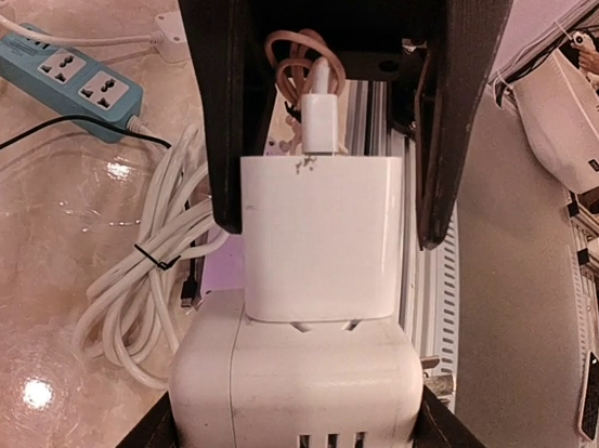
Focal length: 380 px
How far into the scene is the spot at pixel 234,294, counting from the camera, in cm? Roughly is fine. 11 centimeters.
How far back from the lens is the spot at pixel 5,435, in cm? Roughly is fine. 18 centimeters.
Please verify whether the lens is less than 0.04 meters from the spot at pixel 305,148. No.
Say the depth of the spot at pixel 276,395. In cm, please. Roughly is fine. 7 centimeters.
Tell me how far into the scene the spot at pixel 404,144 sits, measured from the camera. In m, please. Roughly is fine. 0.47 meters.
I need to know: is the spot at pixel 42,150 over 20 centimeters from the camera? Yes.
